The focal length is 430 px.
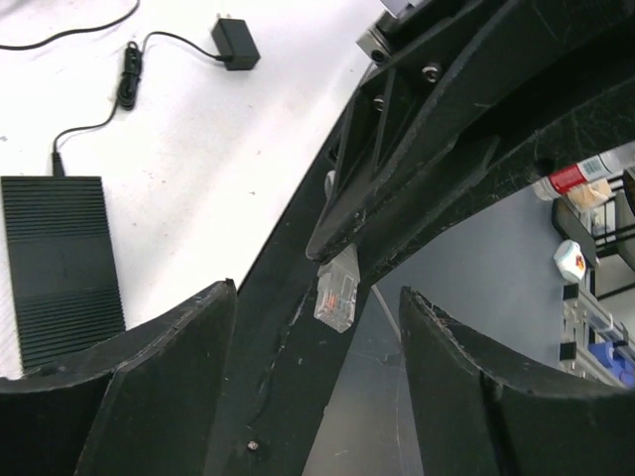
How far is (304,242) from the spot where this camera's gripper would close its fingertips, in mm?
315

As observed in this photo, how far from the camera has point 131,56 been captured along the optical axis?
1.314 ft

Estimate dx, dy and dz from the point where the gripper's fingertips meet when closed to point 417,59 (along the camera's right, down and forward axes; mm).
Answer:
(36, -82, 2)

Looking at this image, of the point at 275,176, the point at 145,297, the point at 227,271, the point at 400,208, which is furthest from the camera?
the point at 275,176

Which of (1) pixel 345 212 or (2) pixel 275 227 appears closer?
(1) pixel 345 212

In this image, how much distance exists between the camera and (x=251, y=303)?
1.340 ft

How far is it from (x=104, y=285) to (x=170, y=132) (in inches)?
6.66

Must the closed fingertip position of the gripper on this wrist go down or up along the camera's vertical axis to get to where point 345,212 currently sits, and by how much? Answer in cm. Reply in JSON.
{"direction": "up", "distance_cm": 2.8}

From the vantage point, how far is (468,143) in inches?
5.97

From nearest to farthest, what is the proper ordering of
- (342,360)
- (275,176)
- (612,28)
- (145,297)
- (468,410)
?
(468,410) < (612,28) < (145,297) < (342,360) < (275,176)

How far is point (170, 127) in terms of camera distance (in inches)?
16.56

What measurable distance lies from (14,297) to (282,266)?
22.5cm

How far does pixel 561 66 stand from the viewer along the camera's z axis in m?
0.129

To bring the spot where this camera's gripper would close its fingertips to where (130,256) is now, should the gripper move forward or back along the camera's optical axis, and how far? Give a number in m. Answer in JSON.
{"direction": "forward", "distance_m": 0.213}

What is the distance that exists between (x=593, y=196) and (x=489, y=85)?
0.863 metres

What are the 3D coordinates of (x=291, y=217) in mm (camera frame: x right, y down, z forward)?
(-28, -22, 466)

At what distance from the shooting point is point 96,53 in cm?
40.3

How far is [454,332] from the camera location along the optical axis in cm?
9.7

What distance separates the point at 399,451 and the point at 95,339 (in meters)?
0.320

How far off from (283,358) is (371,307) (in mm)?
128

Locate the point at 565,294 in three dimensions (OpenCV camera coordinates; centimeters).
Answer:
(44.0, 9.9, 74.3)

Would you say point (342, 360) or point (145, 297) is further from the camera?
point (342, 360)

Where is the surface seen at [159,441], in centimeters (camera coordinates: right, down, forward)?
(-3.3, 4.2, 8.8)

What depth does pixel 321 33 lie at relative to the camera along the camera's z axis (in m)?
0.593

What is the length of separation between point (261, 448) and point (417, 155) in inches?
12.59

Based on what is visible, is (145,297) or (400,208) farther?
(145,297)

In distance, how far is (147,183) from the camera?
0.390m
